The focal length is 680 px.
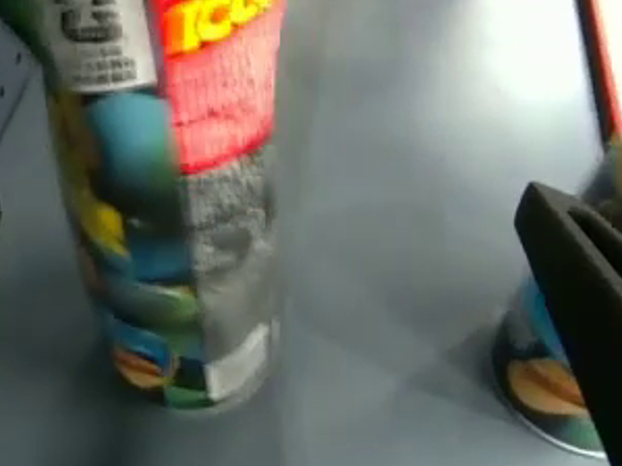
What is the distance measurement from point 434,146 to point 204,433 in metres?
0.16

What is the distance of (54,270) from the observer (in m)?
0.29

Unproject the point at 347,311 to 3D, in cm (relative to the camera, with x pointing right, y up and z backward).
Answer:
(1.4, -3.2, -27.9)

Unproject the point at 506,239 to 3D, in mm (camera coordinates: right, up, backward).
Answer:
(79, -3, -294)

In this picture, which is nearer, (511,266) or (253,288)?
(253,288)

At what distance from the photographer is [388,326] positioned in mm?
276

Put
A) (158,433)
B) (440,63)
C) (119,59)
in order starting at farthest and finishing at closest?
(440,63)
(158,433)
(119,59)

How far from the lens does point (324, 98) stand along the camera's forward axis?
0.34 m

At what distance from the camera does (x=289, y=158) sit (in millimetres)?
318

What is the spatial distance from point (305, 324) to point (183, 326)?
9.6 cm

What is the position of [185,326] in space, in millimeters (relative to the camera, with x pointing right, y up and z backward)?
(-35, -26, -187)

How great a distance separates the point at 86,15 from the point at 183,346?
12.3 centimetres

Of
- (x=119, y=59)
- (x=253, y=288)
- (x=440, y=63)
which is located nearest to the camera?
(x=119, y=59)

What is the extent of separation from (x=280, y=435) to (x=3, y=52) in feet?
0.79

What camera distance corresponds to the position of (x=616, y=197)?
0.18 meters

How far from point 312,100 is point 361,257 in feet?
0.30

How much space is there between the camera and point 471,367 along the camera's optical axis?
26.8 cm

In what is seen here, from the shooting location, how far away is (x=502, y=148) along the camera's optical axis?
0.32 metres

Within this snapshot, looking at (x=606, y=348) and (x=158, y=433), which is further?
(x=158, y=433)

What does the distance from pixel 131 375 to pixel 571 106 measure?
0.776 feet

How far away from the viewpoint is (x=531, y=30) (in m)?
0.37

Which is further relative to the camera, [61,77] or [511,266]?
[511,266]

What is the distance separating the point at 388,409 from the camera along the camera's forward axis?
0.26m
